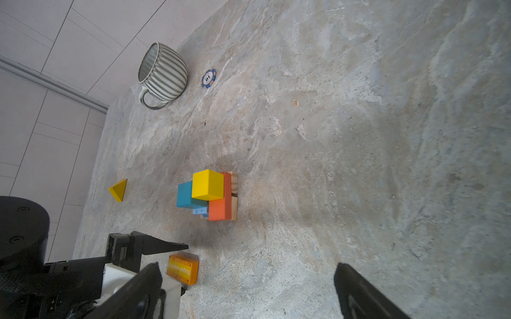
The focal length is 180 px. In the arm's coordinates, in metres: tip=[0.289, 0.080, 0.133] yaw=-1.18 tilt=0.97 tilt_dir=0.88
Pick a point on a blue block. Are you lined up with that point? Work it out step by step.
Blue block: pixel (185, 202)
Spot straight below the gripper: (310, 257)
Gap right in the image: about -0.135 m
Gap up in the image: about 0.061 m
Image right, in the arm's axes = (cos(yaw), sin(yaw)) = (cos(-1.18), sin(-1.18)) = (0.381, -0.925)
Image up, in the arm's axes = (-sin(yaw), cos(yaw)) = (0.925, 0.381)
Move = gap right * image right + gap up * image up = -0.135 * (0.381, -0.925) + 0.061 * (0.925, 0.381) = (0.005, 0.148) m
New position = tip + move = (0.289, 0.080) + (0.005, 0.148) = (0.294, 0.228) m
Length of the move = sqrt(0.005^2 + 0.148^2) = 0.148 m
Lined up (within 0.02 m)? 0.148 >= 0.02, so no
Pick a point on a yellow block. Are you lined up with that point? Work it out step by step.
Yellow block: pixel (208, 180)
Spot straight below the gripper: (310, 257)
Gap right in the image: about -0.095 m
Gap up in the image: about 0.081 m
Image right, in the arm's axes = (cos(yaw), sin(yaw)) = (cos(-1.18), sin(-1.18)) = (0.381, -0.925)
Image up, in the arm's axes = (-sin(yaw), cos(yaw)) = (0.925, 0.381)
Move = gap right * image right + gap up * image up = -0.095 * (0.381, -0.925) + 0.081 * (0.925, 0.381) = (0.039, 0.119) m
New position = tip + move = (0.289, 0.080) + (0.039, 0.119) = (0.328, 0.199) m
Length of the move = sqrt(0.039^2 + 0.119^2) = 0.125 m
Lined up (within 0.02 m)? 0.125 >= 0.02, so no
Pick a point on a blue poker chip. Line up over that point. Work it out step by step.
Blue poker chip: pixel (210, 76)
Spot straight below the gripper: (310, 257)
Gap right in the image: about -0.156 m
Gap up in the image: about 0.311 m
Image right, in the arm's axes = (cos(yaw), sin(yaw)) = (cos(-1.18), sin(-1.18)) = (0.381, -0.925)
Image up, in the arm's axes = (-sin(yaw), cos(yaw)) = (0.925, 0.381)
Move = gap right * image right + gap up * image up = -0.156 * (0.381, -0.925) + 0.311 * (0.925, 0.381) = (0.228, 0.263) m
New position = tip + move = (0.289, 0.080) + (0.228, 0.263) = (0.517, 0.343) m
Length of the move = sqrt(0.228^2 + 0.263^2) = 0.348 m
Lined up to begin with (within 0.02 m)? 0.348 >= 0.02, so no
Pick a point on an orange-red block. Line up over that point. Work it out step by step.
Orange-red block: pixel (221, 206)
Spot straight below the gripper: (310, 257)
Gap right in the image: about -0.100 m
Gap up in the image: about 0.056 m
Image right, in the arm's axes = (cos(yaw), sin(yaw)) = (cos(-1.18), sin(-1.18)) = (0.381, -0.925)
Image up, in the arm's axes = (-sin(yaw), cos(yaw)) = (0.925, 0.381)
Move = gap right * image right + gap up * image up = -0.100 * (0.381, -0.925) + 0.056 * (0.925, 0.381) = (0.014, 0.114) m
New position = tip + move = (0.289, 0.080) + (0.014, 0.114) = (0.303, 0.194) m
Length of the move = sqrt(0.014^2 + 0.114^2) = 0.115 m
Lined up to begin with (within 0.02 m)? 0.115 >= 0.02, so no
